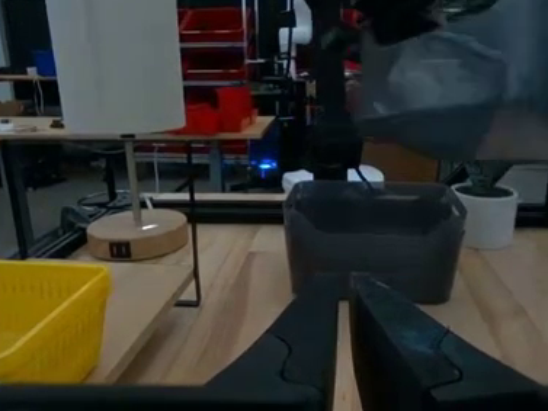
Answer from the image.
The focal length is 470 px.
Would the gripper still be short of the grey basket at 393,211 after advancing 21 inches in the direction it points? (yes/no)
no
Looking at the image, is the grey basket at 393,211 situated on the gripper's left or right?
right
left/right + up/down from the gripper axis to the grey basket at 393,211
3.1 inches to the right, 4.3 inches down
